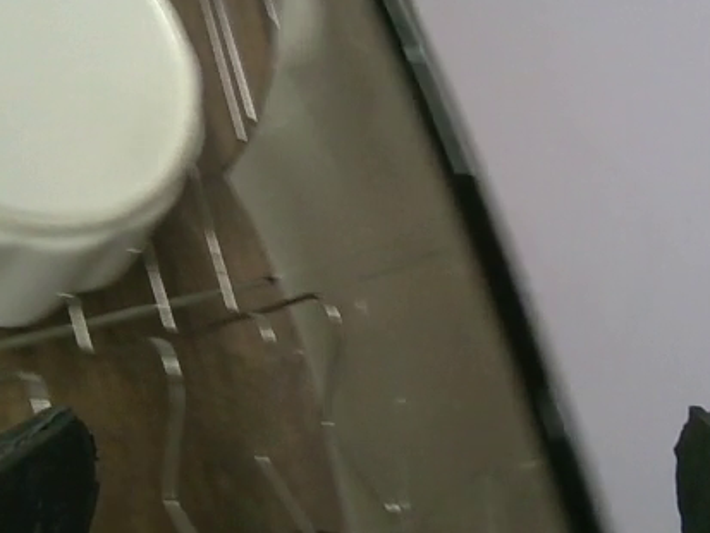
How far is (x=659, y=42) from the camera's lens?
349 millimetres

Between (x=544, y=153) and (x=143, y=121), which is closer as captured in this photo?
(x=143, y=121)

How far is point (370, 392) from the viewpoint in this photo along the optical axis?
1.138 feet

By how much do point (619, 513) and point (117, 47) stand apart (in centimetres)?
38.1

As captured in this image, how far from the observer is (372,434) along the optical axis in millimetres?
341

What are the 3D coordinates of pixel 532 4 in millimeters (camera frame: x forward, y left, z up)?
(390, -107, 158)

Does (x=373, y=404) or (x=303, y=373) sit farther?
(x=373, y=404)

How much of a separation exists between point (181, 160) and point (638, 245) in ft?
0.90

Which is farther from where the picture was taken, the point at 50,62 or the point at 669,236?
the point at 669,236

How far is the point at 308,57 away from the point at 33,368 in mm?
228

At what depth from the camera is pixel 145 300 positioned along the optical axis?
266 mm

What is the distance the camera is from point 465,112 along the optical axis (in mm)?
430

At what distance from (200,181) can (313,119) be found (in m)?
0.09

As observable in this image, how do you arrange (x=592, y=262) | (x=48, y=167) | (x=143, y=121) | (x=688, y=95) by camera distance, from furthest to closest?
(x=592, y=262) → (x=688, y=95) → (x=143, y=121) → (x=48, y=167)

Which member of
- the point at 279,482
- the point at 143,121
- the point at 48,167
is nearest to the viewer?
the point at 48,167

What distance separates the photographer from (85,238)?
181mm

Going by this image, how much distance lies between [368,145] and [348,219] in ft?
0.19

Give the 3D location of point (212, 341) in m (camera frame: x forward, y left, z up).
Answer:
(0.286, 0.060, -0.031)

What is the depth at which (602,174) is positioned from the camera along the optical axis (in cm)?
38.2

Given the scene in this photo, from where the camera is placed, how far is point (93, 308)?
0.25 metres

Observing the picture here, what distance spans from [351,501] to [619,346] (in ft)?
0.60

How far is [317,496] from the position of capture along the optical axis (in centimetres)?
30.8

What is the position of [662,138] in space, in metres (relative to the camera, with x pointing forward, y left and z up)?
(0.358, -0.169, 0.070)
